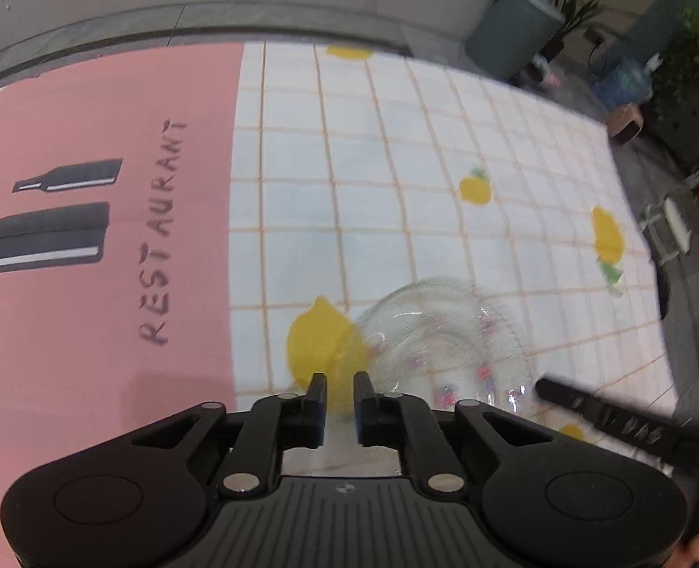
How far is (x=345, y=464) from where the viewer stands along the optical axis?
0.17 m

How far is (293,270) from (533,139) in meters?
0.32

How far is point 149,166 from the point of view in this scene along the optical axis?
0.20 metres

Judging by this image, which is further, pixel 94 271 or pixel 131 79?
pixel 131 79

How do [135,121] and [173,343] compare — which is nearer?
[173,343]

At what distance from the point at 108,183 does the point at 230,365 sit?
14.9cm

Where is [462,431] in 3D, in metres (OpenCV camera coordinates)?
(0.031, 0.040, 0.085)

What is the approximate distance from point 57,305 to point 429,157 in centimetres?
29.1

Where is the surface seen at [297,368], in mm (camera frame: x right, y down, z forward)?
(-29, 47, 188)

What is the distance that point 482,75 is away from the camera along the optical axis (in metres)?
1.10

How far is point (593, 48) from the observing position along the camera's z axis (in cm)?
133.3

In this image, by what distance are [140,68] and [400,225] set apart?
269mm

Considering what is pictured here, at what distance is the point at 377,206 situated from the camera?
9.32 inches

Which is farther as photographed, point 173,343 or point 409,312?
point 409,312

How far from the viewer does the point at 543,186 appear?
0.31 metres

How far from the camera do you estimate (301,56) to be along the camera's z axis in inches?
10.77

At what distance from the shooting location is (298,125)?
24.2 cm

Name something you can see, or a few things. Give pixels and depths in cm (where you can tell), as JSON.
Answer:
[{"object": "clear glass plate", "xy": [440, 346]}, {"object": "pink placemat", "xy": [100, 219], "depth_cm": 17.7}, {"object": "tablecloth", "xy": [389, 181], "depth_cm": 24.8}]
